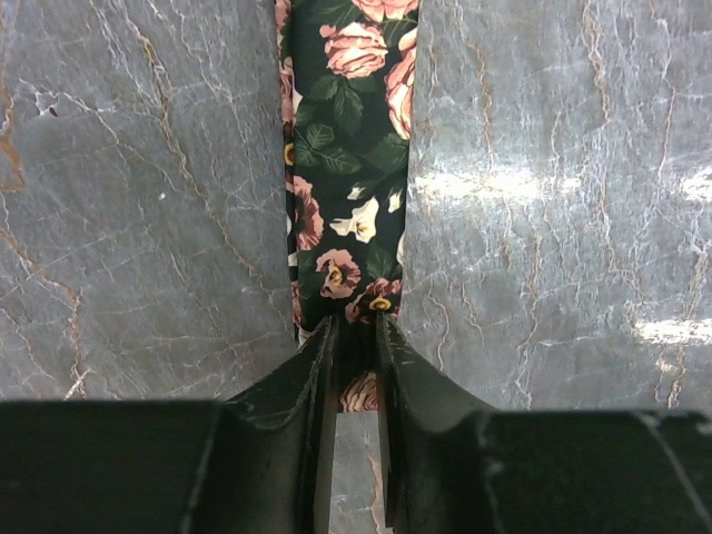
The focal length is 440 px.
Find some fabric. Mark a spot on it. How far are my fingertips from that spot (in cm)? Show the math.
Where the fingertips would meet: at (357, 323), depth: about 14.9 cm
Fabric: at (347, 50), depth: about 10.8 cm
Forward = object depth - fingertip depth = 10.8 - 14.9 = -4.1 cm
Right of the fingertips: about -0.2 cm
Down from the fingertips: about -7.3 cm
Total distance = sqrt(forward^2 + right^2 + down^2) = sqrt((-4.1)^2 + (-0.2)^2 + (-7.3)^2) = 8.4 cm
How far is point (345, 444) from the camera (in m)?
0.180
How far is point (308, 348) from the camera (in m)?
0.109
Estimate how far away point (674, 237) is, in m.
0.144
